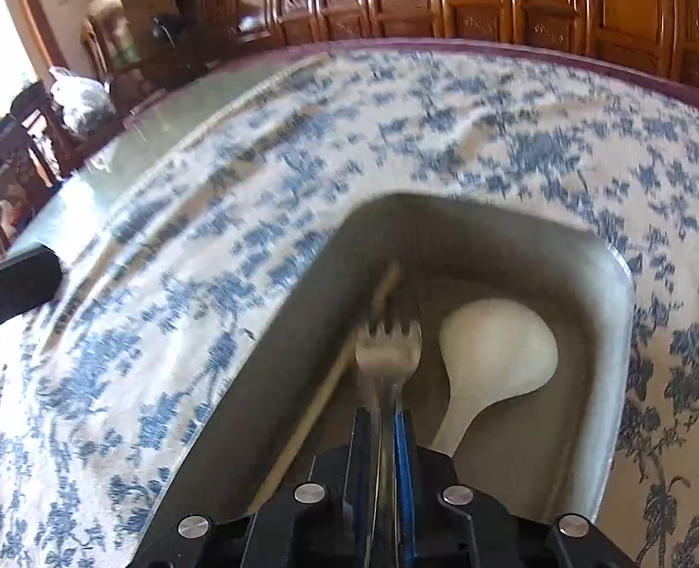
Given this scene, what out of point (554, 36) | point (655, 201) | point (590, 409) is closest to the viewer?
point (590, 409)

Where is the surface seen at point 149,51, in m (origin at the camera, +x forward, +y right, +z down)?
(1.285, -0.930, -1.090)

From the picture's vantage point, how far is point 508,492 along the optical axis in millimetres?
120

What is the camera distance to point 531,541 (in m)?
0.058

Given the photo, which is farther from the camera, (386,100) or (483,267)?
(386,100)

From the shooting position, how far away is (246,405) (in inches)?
4.99

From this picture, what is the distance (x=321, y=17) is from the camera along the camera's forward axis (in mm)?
1158

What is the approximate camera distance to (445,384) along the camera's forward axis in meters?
0.156

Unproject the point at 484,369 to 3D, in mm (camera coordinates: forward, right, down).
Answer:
(140, 54, 34)

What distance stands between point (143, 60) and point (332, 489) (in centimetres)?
188.4

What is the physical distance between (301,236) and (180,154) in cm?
29.0

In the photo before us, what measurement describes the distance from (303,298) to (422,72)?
42.4 centimetres

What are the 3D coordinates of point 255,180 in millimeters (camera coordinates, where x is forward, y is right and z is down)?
(320, -85, -94)

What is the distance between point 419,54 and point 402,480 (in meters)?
0.596

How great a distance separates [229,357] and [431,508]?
15.2cm

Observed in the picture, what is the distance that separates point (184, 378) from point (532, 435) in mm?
183

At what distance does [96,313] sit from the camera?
0.851 feet

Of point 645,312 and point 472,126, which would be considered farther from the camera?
point 472,126

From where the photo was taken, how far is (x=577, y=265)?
136 mm

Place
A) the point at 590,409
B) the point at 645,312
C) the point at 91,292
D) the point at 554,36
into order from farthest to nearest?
the point at 554,36 > the point at 91,292 > the point at 645,312 > the point at 590,409

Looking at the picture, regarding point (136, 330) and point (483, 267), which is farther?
point (136, 330)

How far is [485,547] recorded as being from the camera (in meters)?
0.054

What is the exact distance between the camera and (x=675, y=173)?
224mm
